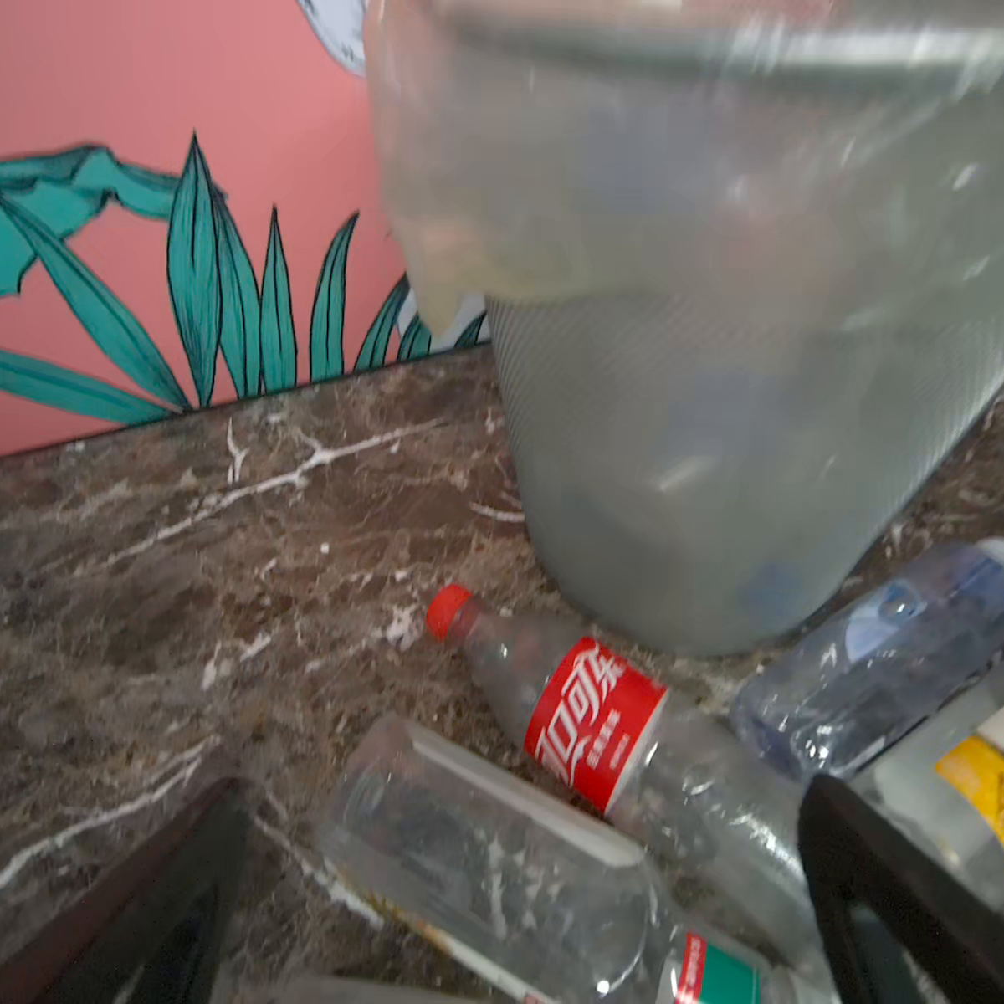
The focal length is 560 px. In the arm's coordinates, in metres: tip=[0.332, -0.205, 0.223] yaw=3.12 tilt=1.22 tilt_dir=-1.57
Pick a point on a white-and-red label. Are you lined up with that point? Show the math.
White-and-red label: at (598, 705)
Going straight down, the gripper lands at: (534, 940)
Gap right in the picture ≈ 0.031 m
Gap up in the picture ≈ 0.078 m
Picture right, in the arm's axes = (cos(yaw), sin(yaw)) = (cos(3.12), sin(3.12)) = (-1.000, 0.022)
Picture up, in the arm's axes = (-sin(yaw), cos(yaw)) = (-0.022, -1.000)
Move = gap right · picture right + gap up · picture up = 0.031 · (-1.000, 0.022) + 0.078 · (-0.022, -1.000) = (-0.033, -0.077) m
Target = tip + move = (0.332, -0.205) + (-0.033, -0.077) = (0.299, -0.282) m
Distance to move = √((-0.033)² + (-0.077)²) = 0.084 m
Lined up (within 0.02 m)? 0.084 ≥ 0.02, so no
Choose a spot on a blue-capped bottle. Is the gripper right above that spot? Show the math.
Blue-capped bottle: at (822, 709)
Going straight down, the gripper lands at: (534, 940)
Gap right in the picture ≈ 0.132 m
Gap up in the picture ≈ 0.078 m
Picture right, in the arm's axes = (cos(yaw), sin(yaw)) = (cos(3.12), sin(3.12)) = (-1.000, 0.022)
Picture up, in the arm's axes = (-sin(yaw), cos(yaw)) = (-0.022, -1.000)
Move = gap right · picture right + gap up · picture up = 0.132 · (-1.000, 0.022) + 0.078 · (-0.022, -1.000) = (-0.134, -0.075) m
Target = tip + move = (0.332, -0.205) + (-0.134, -0.075) = (0.198, -0.280) m
Distance to move = √((-0.134)² + (-0.075)²) = 0.154 m
Lined up (within 0.02 m)? 0.154 ≥ 0.02, so no
